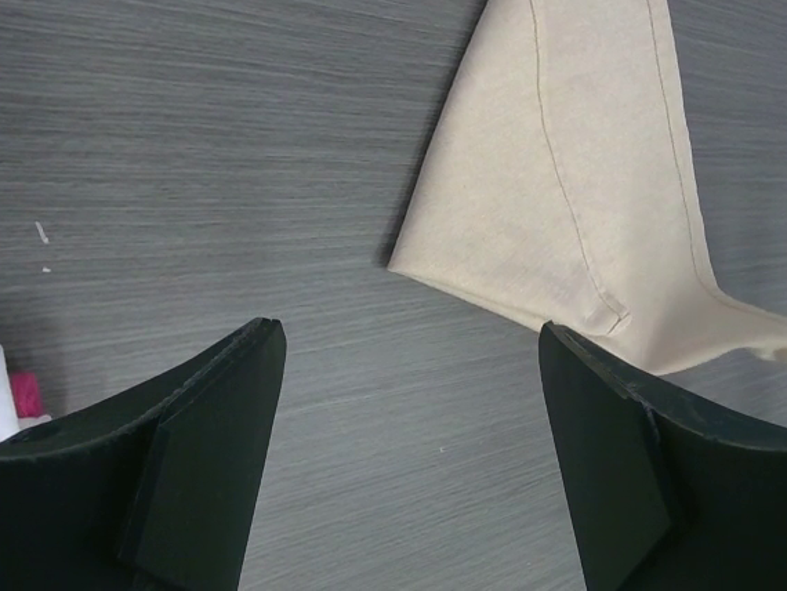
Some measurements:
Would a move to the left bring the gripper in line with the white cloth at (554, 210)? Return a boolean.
false
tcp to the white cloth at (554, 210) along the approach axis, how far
21.4 cm forward.
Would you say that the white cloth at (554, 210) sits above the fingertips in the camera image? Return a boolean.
True.
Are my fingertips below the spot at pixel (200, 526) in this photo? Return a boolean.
False.
